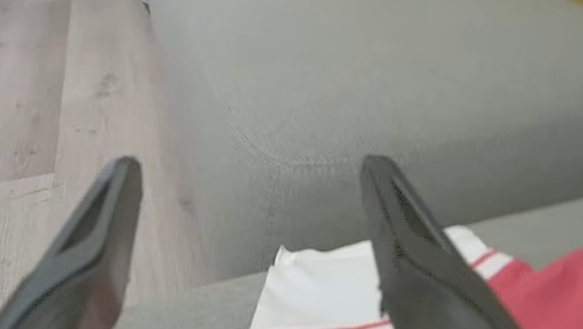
### Calculate the distance from the spot at pixel (318, 241) to the spot at pixel (8, 240). Report lengths in millimetres.
Around 646 mm.

### From where this photo was taken, how far away is the spot at pixel (386, 207)? Report lengths in millimetres.
Around 98 mm.

### is the spot at pixel (318, 241) further away than 1000 mm from cam
Return a boolean.
False

### Which lies at the greater depth: the spot at pixel (273, 58) or the spot at pixel (407, 150)?
The spot at pixel (273, 58).

### which one is more distant the spot at pixel (109, 224) or the spot at pixel (56, 215)
The spot at pixel (56, 215).

### Depth to the spot at pixel (8, 240), please. Report lengths in millimetres.
Around 908 mm.

